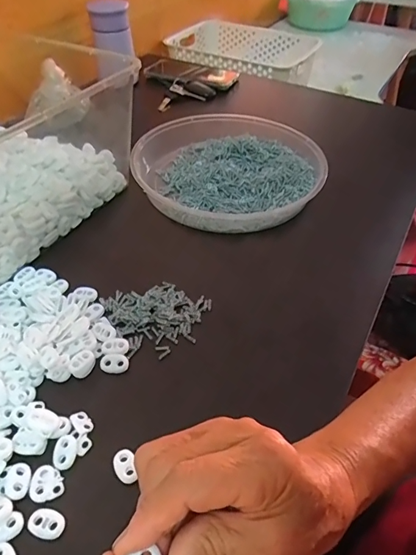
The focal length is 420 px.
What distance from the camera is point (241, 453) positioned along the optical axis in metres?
0.193

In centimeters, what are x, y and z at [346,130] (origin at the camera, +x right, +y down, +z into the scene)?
(24.2, -25.8, 74.1)

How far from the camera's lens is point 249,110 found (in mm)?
788

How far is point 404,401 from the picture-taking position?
0.282 meters

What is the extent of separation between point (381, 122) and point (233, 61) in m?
0.339

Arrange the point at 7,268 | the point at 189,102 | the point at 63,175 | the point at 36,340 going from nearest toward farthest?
the point at 36,340 → the point at 7,268 → the point at 63,175 → the point at 189,102

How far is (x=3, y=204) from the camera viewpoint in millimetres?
430

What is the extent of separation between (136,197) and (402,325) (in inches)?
19.01

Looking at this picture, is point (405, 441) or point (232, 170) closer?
point (405, 441)

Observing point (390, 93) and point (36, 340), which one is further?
point (390, 93)

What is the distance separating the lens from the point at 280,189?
505mm

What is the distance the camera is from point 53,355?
33.2 centimetres

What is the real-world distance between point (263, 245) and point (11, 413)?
283 mm

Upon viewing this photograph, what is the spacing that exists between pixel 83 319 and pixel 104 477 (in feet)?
0.446

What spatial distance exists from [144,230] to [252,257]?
0.410 ft

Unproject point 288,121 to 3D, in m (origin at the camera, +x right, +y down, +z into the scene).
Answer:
(0.151, -0.292, 0.789)

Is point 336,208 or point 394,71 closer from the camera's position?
point 336,208

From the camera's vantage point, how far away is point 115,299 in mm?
397

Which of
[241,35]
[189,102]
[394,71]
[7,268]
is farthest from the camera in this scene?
[394,71]

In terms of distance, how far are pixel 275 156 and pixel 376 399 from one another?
0.370 m

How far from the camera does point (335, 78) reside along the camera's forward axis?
1.051m

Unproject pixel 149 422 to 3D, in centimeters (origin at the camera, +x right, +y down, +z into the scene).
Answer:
(-4.4, 10.9, 31.8)

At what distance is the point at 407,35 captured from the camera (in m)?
1.327
